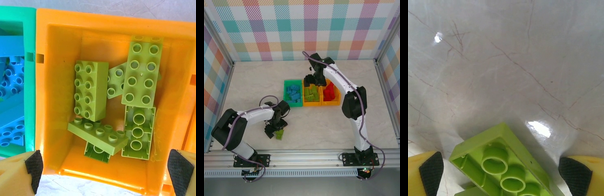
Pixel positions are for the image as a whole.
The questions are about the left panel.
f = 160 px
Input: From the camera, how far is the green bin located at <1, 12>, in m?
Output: 0.122
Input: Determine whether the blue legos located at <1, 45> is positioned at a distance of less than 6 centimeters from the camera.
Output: No.
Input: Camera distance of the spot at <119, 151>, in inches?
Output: 8.0
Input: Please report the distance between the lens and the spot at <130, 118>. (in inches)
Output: 7.0
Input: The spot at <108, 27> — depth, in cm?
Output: 10.7
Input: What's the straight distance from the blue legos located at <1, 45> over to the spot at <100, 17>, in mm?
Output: 105
